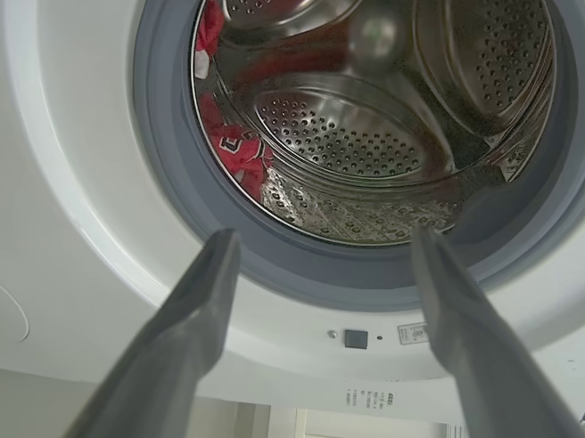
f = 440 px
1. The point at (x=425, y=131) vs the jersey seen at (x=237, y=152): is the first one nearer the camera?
No.
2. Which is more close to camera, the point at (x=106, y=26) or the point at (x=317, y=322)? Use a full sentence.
Out of the point at (x=106, y=26) and the point at (x=317, y=322), closest to the camera is the point at (x=106, y=26).
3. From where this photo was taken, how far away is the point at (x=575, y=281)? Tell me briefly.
The depth of the point at (x=575, y=281) is 33.9 cm.
